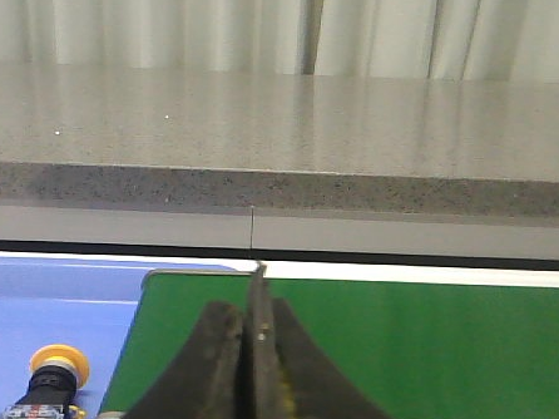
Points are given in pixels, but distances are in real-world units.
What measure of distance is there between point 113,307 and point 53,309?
0.164 feet

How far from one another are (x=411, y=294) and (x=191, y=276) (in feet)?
0.51

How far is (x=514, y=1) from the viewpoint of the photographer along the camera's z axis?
1.08 m

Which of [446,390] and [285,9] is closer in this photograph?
[446,390]

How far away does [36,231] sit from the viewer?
2.030ft

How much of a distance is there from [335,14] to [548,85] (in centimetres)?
39.4

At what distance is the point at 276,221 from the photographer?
62.1 centimetres

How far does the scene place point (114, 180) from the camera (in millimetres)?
594

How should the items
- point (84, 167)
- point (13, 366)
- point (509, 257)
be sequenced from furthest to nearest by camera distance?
point (509, 257) → point (84, 167) → point (13, 366)

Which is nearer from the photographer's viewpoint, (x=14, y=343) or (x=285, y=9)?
(x=14, y=343)

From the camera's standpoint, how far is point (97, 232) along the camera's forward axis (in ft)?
2.04

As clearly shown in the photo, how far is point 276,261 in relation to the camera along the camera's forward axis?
63.6cm

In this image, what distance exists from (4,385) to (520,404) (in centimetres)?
32.5

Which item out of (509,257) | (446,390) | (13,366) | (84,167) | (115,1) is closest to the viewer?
(446,390)

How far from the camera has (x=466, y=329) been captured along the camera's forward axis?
1.291 ft

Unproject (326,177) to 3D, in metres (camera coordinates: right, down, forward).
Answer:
(0.046, -0.031, 0.600)

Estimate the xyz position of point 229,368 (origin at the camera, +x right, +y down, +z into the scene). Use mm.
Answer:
(-7, 23, 88)

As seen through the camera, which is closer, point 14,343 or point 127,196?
point 14,343

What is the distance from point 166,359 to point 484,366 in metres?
0.18

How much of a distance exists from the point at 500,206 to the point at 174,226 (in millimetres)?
322

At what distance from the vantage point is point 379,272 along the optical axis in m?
0.61

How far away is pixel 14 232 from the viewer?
0.62 m

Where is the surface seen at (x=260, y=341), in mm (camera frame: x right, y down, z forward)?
(-3, 20, 93)
